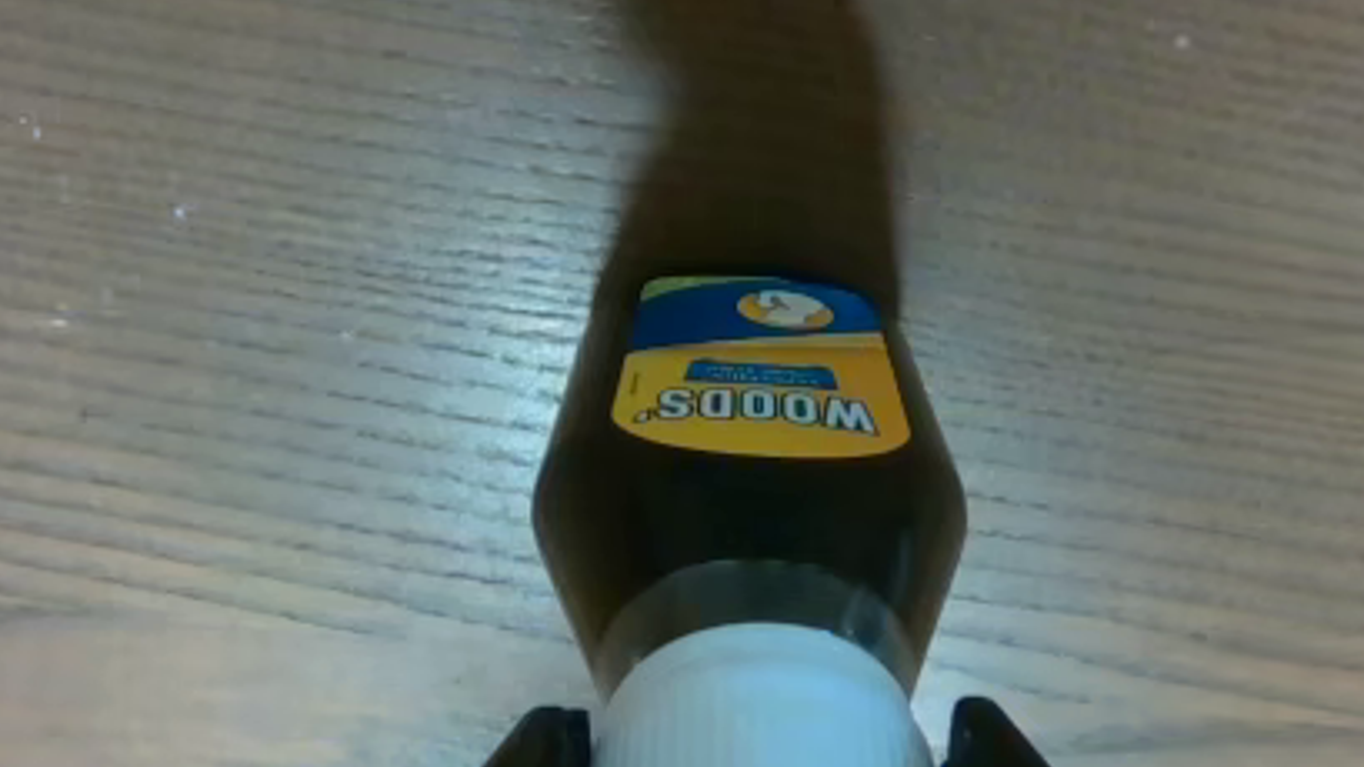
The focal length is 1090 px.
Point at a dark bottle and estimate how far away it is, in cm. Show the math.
Pixel: (745, 495)
Endpoints: (576, 626), (936, 622)
Span in the image = sqrt((936 - 576)^2 + (626 - 622)^2) = 360 px
Actual span ≈ 3.6 cm
Depth = focal length * actual span / span in the image = 1090 * 3.6 / 360 = 10.9 cm
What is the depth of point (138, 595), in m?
0.200
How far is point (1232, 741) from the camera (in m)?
0.219
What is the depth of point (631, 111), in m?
0.167
